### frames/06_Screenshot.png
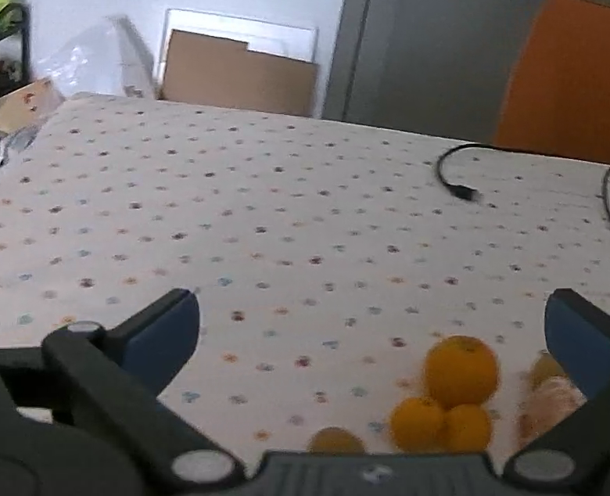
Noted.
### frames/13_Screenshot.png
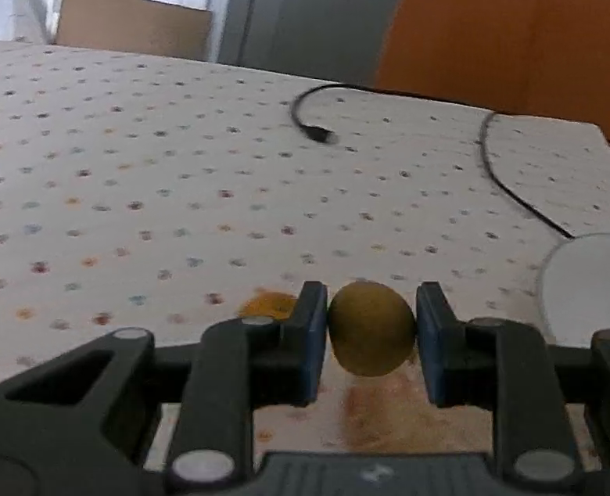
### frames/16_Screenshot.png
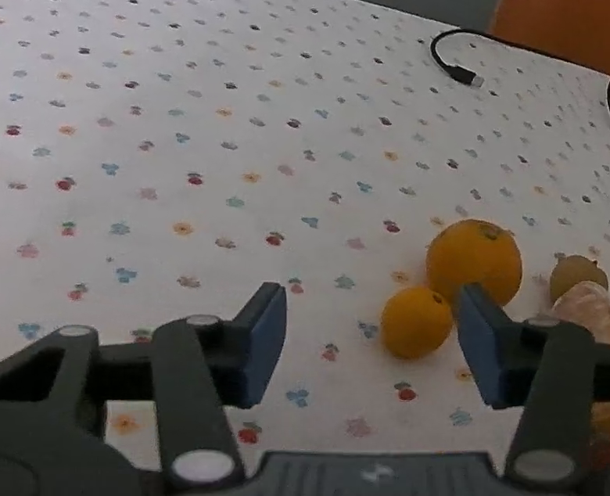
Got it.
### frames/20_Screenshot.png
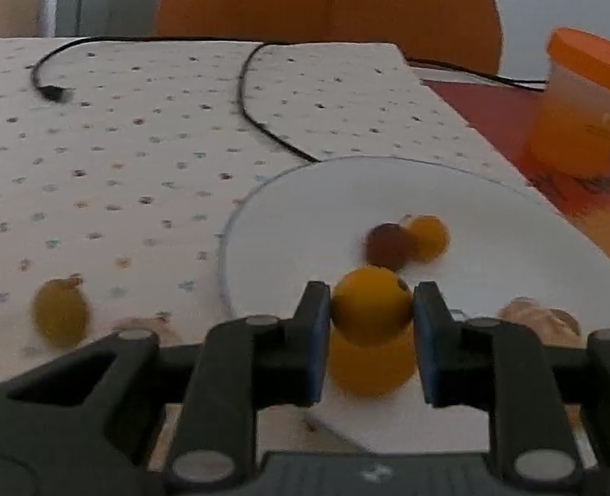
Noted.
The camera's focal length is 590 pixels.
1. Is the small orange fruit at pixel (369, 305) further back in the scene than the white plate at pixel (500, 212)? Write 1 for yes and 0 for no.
0
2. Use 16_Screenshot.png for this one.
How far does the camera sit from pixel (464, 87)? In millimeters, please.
Its depth is about 399 mm.
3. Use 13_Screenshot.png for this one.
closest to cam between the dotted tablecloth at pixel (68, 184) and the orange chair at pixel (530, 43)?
The dotted tablecloth is closest.
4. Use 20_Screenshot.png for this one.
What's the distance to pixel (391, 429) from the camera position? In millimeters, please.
216 mm, roughly.
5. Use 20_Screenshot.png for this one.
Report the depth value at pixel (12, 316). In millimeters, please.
It's about 237 mm away.
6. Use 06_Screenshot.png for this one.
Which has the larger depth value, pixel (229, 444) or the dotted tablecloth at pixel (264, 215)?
The farther one is the dotted tablecloth at pixel (264, 215).
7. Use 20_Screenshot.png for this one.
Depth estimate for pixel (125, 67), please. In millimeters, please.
About 444 mm.
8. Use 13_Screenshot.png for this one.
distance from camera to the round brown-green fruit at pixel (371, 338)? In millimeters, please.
Estimated at 135 mm.
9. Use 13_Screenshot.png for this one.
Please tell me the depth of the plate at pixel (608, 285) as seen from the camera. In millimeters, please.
I'd estimate 329 mm.
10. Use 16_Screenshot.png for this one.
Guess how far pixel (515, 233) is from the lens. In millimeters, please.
Looks like 280 mm.
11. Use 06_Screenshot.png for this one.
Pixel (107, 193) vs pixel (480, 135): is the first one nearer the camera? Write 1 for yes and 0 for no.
1
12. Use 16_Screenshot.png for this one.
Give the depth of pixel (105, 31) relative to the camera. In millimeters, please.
Looks like 328 mm.
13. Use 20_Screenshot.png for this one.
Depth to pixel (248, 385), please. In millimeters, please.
Roughly 85 mm.
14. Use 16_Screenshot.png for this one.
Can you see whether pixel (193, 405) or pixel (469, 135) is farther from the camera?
Pixel (469, 135) is further.
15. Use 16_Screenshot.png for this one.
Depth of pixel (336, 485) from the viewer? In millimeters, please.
Maybe 61 mm.
